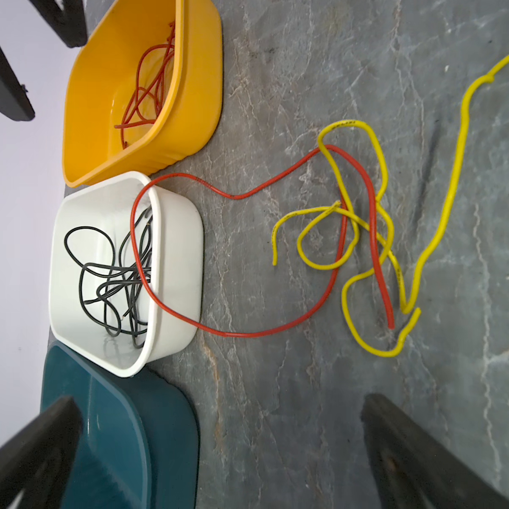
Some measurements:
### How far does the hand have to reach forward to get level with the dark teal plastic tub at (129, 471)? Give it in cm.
12.9

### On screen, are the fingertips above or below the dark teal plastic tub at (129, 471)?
Above.

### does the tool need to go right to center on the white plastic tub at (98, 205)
No.

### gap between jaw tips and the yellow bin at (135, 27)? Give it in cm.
36.9

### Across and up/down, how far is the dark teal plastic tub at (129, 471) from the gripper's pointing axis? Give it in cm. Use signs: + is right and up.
(-9.7, -27.3)

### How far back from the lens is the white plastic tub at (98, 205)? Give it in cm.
35.3

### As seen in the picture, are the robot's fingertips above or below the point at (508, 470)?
Above.

